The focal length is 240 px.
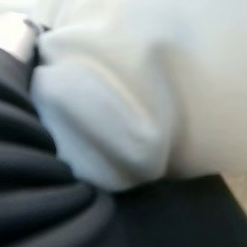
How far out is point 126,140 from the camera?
0.250 feet

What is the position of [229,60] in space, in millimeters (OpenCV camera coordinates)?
(34, -21, 81)

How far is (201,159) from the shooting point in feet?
0.309

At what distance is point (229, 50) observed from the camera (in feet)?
0.263

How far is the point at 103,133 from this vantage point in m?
0.075

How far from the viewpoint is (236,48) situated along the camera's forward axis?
8.0 cm

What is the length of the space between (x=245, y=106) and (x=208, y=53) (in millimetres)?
21

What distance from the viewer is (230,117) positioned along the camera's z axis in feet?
0.283

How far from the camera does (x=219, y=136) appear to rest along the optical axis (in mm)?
89

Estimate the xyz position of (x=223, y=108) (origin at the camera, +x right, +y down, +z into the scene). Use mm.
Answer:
(33, -6, 85)

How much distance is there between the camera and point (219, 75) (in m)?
0.081
